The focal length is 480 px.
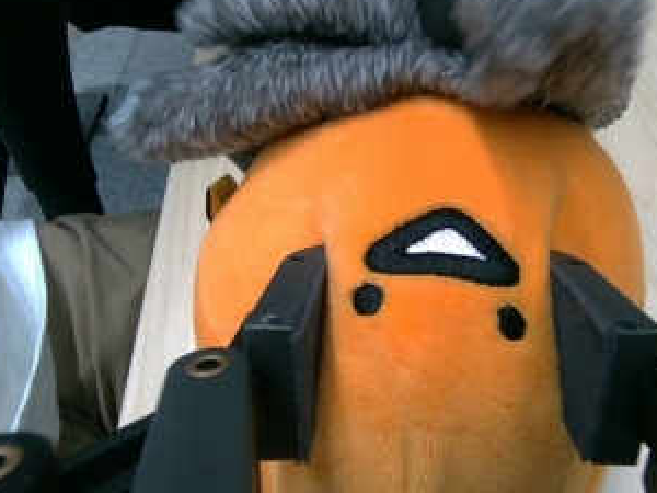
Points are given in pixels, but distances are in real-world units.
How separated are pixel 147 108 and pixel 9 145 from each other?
408 millimetres

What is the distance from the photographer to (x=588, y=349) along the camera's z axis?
71 mm

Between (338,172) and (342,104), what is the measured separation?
0.029 m

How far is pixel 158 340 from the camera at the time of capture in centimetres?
19.7

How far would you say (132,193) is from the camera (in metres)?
1.203

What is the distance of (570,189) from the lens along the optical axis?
0.097 m

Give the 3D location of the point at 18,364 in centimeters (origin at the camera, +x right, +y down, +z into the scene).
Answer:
(-16.1, 6.2, 26.8)

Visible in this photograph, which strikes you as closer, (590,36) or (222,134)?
(590,36)

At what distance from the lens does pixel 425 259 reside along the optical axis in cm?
8.5

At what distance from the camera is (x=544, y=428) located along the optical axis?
79mm

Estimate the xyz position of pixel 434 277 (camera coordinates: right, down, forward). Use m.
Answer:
(0.019, 0.005, 0.083)

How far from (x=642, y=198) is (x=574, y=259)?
174 millimetres

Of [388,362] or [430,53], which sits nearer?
[388,362]

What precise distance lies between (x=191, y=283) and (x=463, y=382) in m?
0.157

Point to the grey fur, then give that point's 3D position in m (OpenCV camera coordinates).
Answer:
(379, 51), at (0.013, -0.047, 0.115)

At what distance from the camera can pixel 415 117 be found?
97 millimetres

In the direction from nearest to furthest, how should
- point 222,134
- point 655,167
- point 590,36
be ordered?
point 590,36, point 222,134, point 655,167

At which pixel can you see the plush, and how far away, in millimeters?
[412,182], 90 millimeters

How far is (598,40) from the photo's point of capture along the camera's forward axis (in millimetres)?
98
